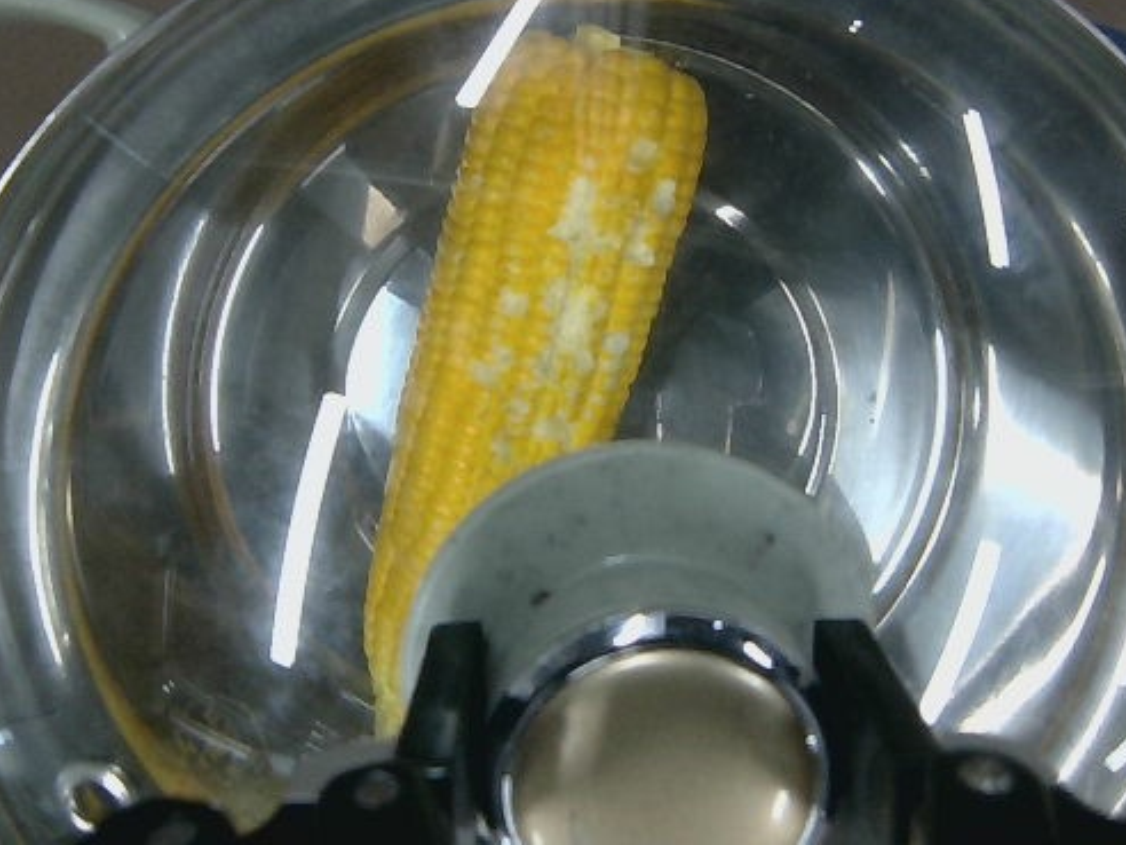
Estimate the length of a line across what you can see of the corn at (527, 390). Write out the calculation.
Real span: about 4.8 cm
Edges: (413, 359), (619, 415)
Span in pixels = sqrt((619 - 413)^2 + (415 - 359)^2) = 213 px
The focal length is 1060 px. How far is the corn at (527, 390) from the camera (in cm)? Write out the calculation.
Depth = focal length * real span / span in pixels = 1060 * 4.8 / 213 = 23.9 cm
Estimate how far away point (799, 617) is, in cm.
14.7
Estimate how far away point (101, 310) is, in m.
0.20
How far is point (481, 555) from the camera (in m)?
0.15
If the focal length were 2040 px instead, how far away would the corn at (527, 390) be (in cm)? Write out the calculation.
Depth = focal length * real span / span in pixels = 2040 * 4.8 / 213 = 46.0 cm
